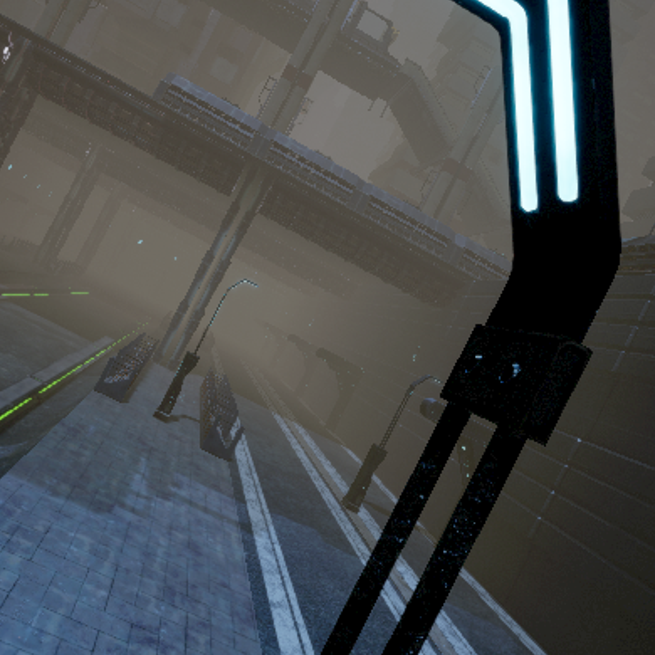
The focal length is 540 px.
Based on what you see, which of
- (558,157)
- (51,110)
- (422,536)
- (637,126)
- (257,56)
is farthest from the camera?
(637,126)

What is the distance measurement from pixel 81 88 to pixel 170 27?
2572 centimetres

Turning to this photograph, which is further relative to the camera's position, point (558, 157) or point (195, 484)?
point (195, 484)

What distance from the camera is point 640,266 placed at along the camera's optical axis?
2073cm

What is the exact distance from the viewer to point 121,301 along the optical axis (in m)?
53.9

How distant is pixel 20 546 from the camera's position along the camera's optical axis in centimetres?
748

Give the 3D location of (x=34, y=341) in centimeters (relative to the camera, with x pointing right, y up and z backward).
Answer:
(-1374, -67, -2354)

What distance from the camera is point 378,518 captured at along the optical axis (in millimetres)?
21047

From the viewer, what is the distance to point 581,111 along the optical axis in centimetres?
133

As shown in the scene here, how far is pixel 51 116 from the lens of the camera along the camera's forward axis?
4329 centimetres

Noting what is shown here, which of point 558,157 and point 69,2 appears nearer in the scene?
point 558,157

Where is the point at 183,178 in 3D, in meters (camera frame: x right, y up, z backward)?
(-11.70, 12.01, -41.81)

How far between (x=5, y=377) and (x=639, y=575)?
19.3 meters

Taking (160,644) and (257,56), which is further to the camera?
(257,56)

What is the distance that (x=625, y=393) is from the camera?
1824 cm

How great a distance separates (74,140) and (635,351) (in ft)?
145

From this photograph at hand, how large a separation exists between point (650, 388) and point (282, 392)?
33.0 meters

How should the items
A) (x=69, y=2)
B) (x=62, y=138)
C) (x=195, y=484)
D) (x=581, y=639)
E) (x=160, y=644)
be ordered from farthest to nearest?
(x=62, y=138), (x=69, y=2), (x=581, y=639), (x=195, y=484), (x=160, y=644)

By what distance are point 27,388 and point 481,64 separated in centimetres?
5746

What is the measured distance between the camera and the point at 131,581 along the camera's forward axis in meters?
8.23

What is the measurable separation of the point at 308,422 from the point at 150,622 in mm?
29298

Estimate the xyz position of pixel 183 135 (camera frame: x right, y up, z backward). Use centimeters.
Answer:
(-758, 1007, -2705)

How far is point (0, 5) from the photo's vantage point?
47.8m
